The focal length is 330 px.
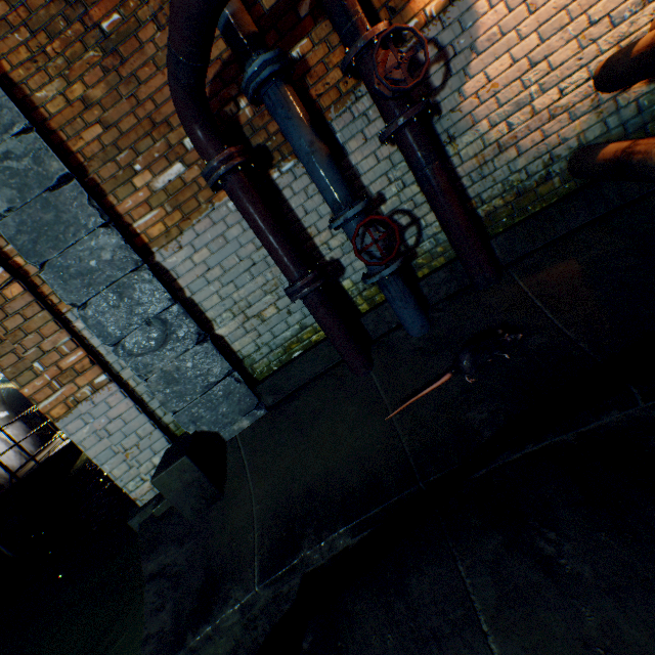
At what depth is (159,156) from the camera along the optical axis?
8.60ft

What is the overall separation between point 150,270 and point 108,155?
0.96m

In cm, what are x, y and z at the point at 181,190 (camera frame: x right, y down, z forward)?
(-120, -112, 270)

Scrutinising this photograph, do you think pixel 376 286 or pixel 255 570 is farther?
pixel 376 286

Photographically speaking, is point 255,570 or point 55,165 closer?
point 255,570

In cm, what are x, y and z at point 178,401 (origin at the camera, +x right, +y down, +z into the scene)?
(-129, 65, 285)

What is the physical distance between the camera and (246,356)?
3.07 m

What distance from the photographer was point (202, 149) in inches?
89.4

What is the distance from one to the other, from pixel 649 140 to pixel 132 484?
445cm

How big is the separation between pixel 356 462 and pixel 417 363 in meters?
0.88

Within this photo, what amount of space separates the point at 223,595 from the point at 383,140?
10.1ft

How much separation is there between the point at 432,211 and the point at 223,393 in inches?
93.3

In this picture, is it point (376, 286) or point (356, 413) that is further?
point (376, 286)

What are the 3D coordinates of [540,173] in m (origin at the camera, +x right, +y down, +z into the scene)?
(1.61, -1.17, 2.48)

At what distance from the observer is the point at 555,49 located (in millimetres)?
2176

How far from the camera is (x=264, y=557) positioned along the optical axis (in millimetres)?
2002

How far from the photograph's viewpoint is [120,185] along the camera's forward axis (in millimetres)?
2645

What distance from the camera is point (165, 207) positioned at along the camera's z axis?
2721 mm

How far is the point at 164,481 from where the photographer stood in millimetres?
2510

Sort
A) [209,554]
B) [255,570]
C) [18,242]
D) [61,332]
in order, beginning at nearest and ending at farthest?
[255,570] → [209,554] → [18,242] → [61,332]

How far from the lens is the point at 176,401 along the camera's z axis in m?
2.84

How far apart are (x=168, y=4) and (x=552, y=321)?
3493mm

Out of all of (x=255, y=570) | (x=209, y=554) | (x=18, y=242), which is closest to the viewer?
(x=255, y=570)
